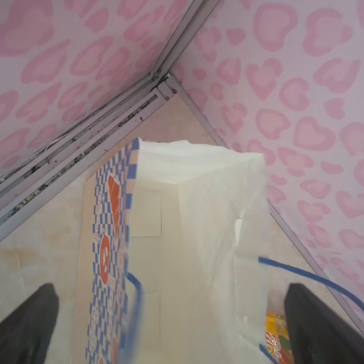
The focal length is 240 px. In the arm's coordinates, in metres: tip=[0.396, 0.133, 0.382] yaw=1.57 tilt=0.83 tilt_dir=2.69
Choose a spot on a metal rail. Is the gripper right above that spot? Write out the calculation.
Metal rail: pixel (19, 186)
Where the gripper would land: (74, 246)
Gap right in the image ≈ -0.096 m
Gap up in the image ≈ 0.097 m
Image right, in the arm's axes = (cos(yaw), sin(yaw)) = (cos(1.57), sin(1.57)) = (0.001, 1.000)
Image up, in the arm's axes = (-sin(yaw), cos(yaw)) = (-1.000, 0.001)
Move = gap right × image right + gap up × image up = -0.096 × (0.001, 1.000) + 0.097 × (-1.000, 0.001) = (-0.097, -0.096) m
New position = tip + move = (0.396, 0.133) + (-0.097, -0.096) = (0.299, 0.037) m
Distance to move = √((-0.097)² + (-0.096)²) = 0.136 m
Lined up (within 0.02 m)? 0.136 ≥ 0.02, so no
